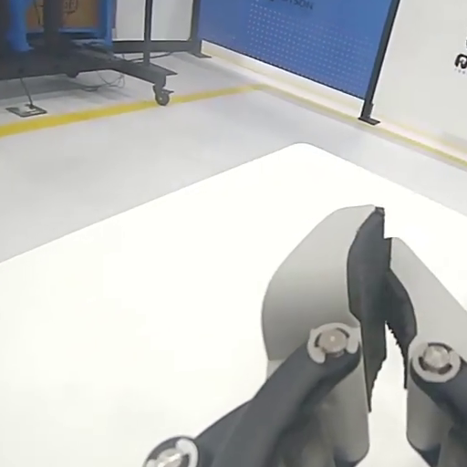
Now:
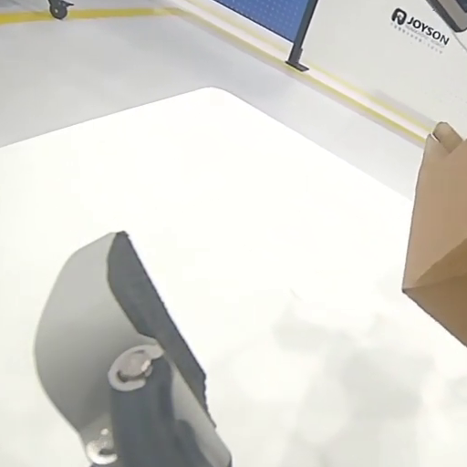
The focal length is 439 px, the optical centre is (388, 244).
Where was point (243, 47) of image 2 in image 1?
[320, 110]
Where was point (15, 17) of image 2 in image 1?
[127, 107]
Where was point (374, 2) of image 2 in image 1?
[436, 51]
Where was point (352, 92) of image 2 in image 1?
[423, 138]
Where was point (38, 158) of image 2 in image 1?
[164, 214]
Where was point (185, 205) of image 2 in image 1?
[285, 246]
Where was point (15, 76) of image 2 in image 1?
[130, 156]
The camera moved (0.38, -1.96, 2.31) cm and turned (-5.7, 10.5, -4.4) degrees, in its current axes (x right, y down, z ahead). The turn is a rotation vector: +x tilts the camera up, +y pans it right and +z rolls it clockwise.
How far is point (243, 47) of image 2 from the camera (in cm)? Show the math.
In image 1: (320, 110)
Lens distortion: small
With the camera's turn undone = (320, 110) rotated by (5.7, -10.5, 4.4) degrees = (243, 44)
Shift in y = 44 − 47 = -3 px, too small to triangulate
Depth ≈ 291.7 cm
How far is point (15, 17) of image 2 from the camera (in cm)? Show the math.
In image 1: (127, 107)
Lens distortion: too large to triangulate
Depth ≈ 181.7 cm
